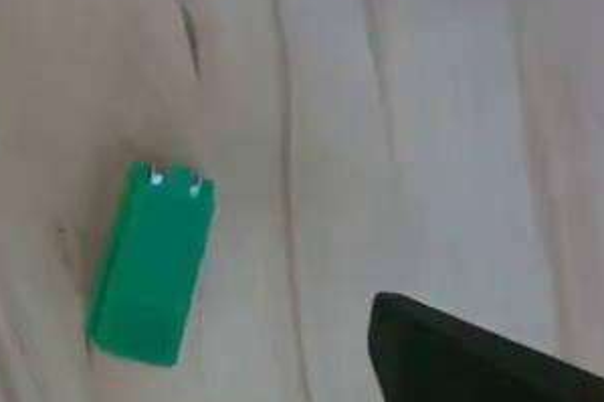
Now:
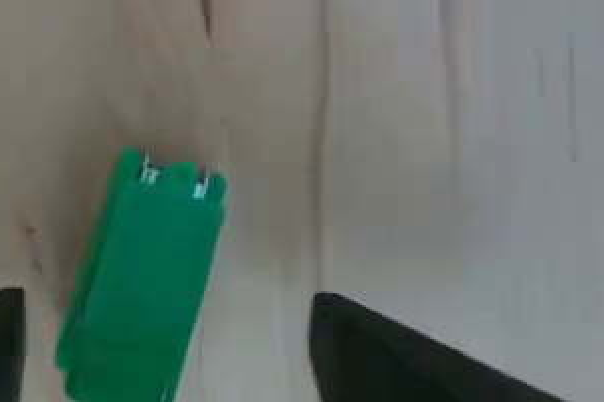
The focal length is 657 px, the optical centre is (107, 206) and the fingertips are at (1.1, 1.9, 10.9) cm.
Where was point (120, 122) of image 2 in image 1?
[130, 141]
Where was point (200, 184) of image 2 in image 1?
[195, 186]
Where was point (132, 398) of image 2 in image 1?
[144, 349]
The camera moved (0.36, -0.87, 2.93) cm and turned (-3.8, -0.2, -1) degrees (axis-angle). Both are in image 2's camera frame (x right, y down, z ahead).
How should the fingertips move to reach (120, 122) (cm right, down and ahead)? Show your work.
Same point in image 1: (130, 141)
Lens distortion: small
With the camera's turn undone = (130, 141) rotated by (3.8, 0.2, 1) degrees = (134, 97)
Shift in y = 97 - 122 = -25 px
Pixels from centre = 97 - 206 = -109 px
Depth = (focal length * move down - pixels from centre * move ahead) / shift = (657 * (-0.87) - (-109) * 2.93) / (-25) = (-571.59 - (-319.37)) / (-25) = -252.22 / (-25) = 10.1 cm
Right of the camera = (x - centre x) * depth / focal length = (120 - 107) * 10.1 / 657 = 0.2 cm
Down from the camera = (y - centre y) * depth / focal length = (122 - 206) * 10.1 / 657 = -1.3 cm
Offset = (right, down, depth) - fingertips = (0.2, -1.3, 10.1) - (1.1, 1.9, 10.9) = (-0.9, -3.2, -0.8) cm
Is that point where the fingertips would close? no
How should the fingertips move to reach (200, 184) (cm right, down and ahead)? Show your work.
Same point in image 1: (195, 186)
Lens distortion: small
With the camera's turn undone = (195, 186) rotated by (3.8, 0.2, 1) degrees = (198, 144)
Shift in y = 144 - 184 = -40 px
Pixels from centre = 144 - 206 = -62 px
Depth = (focal length * move down - pixels from centre * move ahead) / shift = (657 * (-0.87) - (-62) * 2.93) / (-40) = (-571.59 - (-181.66)) / (-40) = -389.93 / (-40) = 9.7 cm
Right of the camera = (x - centre x) * depth / focal length = (200 - 107) * 9.7 / 657 = 1.4 cm
Down from the camera = (y - centre y) * depth / focal length = (184 - 206) * 9.7 / 657 = -0.3 cm
Offset = (right, down, depth) - fingertips = (1.4, -0.3, 9.7) - (1.1, 1.9, 10.9) = (0.3, -2.2, -1.2) cm
Is that point where the fingertips would close? no
